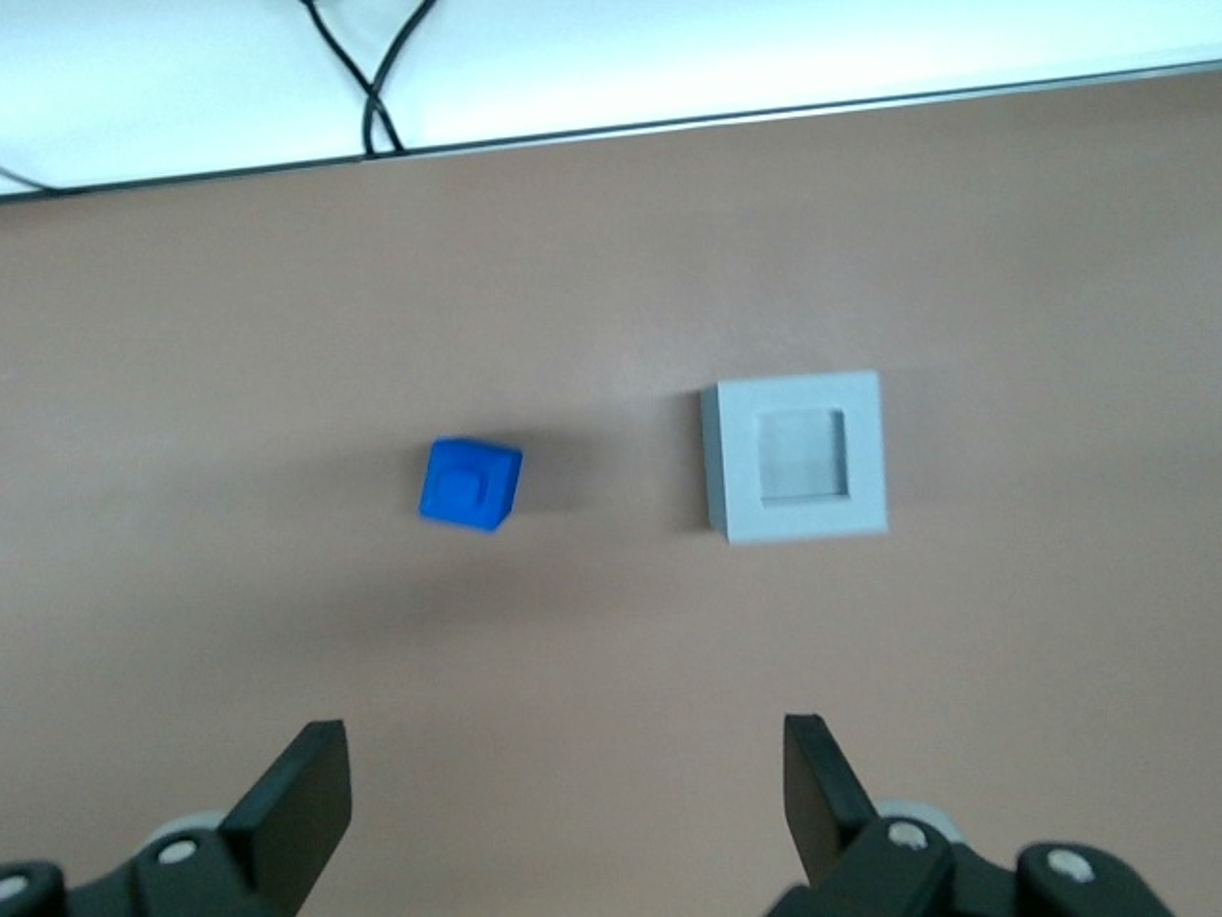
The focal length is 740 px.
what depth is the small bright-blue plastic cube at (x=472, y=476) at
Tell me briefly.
The depth of the small bright-blue plastic cube at (x=472, y=476) is 432 millimeters.
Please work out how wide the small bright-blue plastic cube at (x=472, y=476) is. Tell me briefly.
The real width of the small bright-blue plastic cube at (x=472, y=476) is roughly 52 millimeters.
